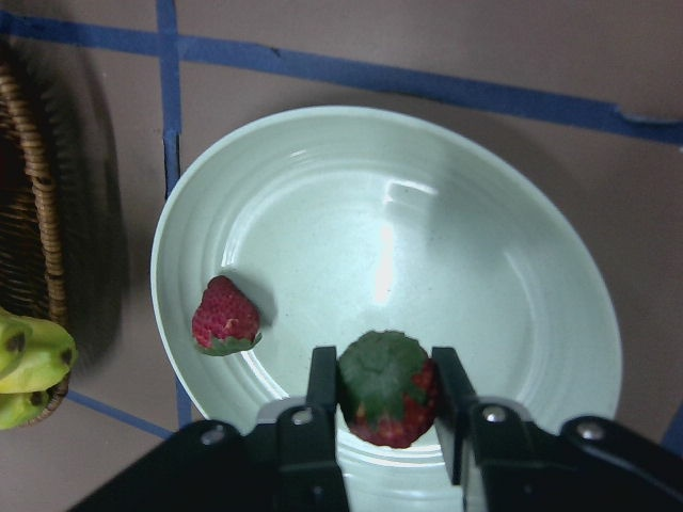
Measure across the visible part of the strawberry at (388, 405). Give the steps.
Physical size ≈ 3.0 cm
Edges: (388, 331), (388, 446)
Size in the image = 446 − 331 = 115 px
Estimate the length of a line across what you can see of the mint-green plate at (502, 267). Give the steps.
Physical size ≈ 18.2 cm
Edges: (151, 270), (595, 267)
Size in the image = √((595 − 151)² + (270 − 267)²) = 444 px
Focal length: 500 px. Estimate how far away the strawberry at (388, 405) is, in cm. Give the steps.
Distance = focal length × physical size / size in the image = 500 × 3.0 / 115 = 13.0 cm
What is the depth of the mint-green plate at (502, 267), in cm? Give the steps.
Distance = focal length × physical size / size in the image = 500 × 18.2 / 444 = 20.5 cm
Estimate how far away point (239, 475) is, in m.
0.10
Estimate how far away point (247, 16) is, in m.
0.19
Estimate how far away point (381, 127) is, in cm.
17.2
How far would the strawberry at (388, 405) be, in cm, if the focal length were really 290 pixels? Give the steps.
Distance = focal length × physical size / size in the image = 290 × 3.0 / 115 = 7.6 cm
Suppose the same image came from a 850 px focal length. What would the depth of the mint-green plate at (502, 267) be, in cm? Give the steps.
Distance = focal length × physical size / size in the image = 850 × 18.2 / 444 = 34.8 cm
